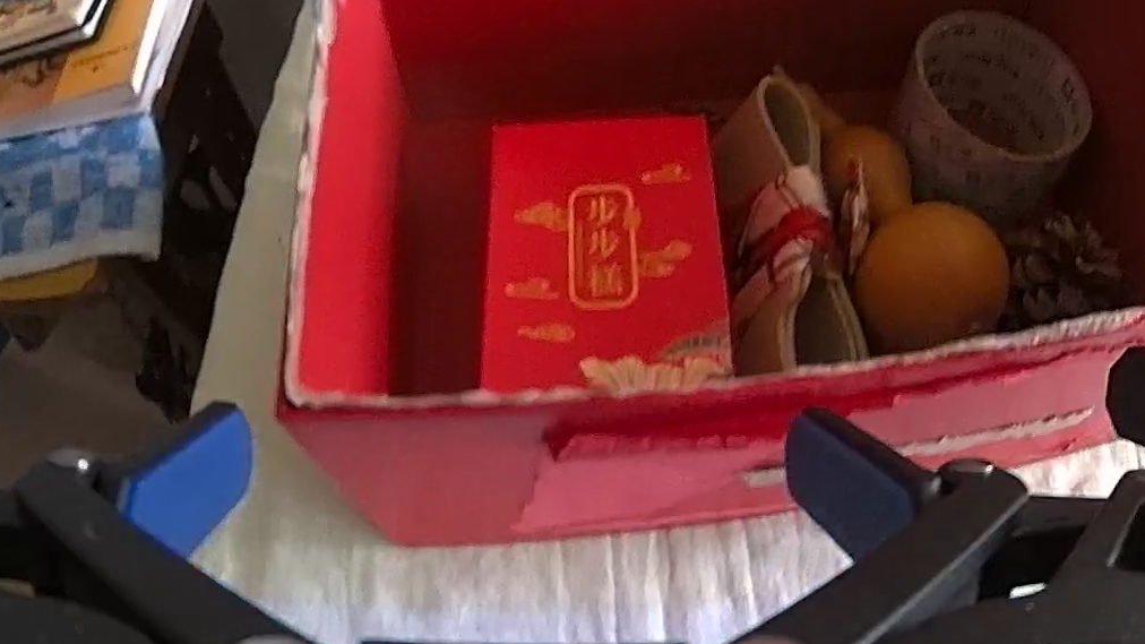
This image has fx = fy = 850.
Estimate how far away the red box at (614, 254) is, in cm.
28.2
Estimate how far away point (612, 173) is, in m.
0.30
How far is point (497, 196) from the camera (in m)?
0.30
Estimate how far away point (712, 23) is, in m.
0.33
